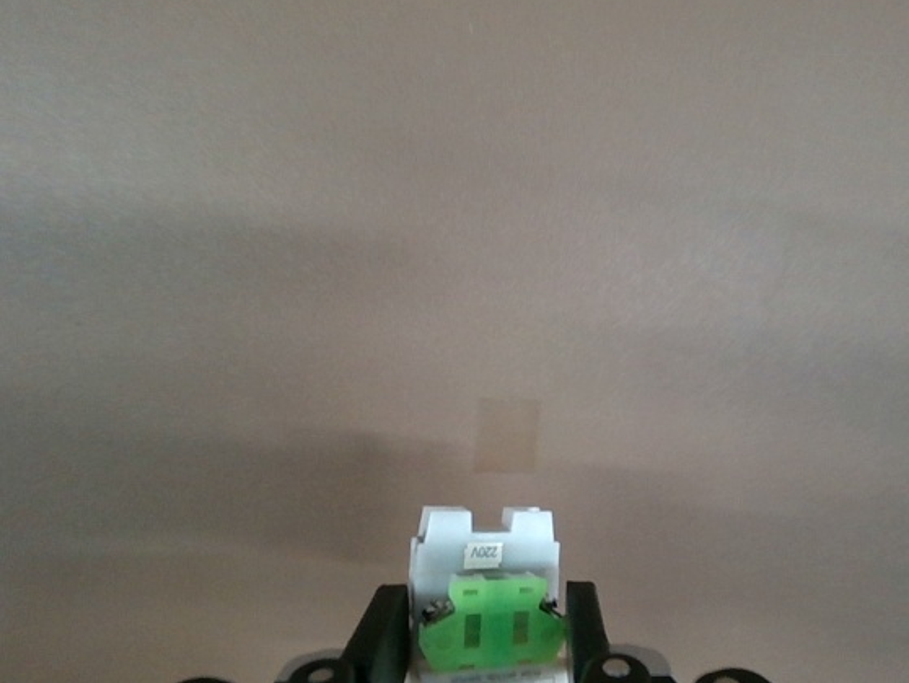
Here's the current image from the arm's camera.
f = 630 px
| camera range to the green-capped switch at (x=494, y=621) | 5.8 inches |
| the green-capped switch at (x=494, y=621) width estimate | 0.8 inches |
| the green-capped switch at (x=494, y=621) measured length | 1.3 inches |
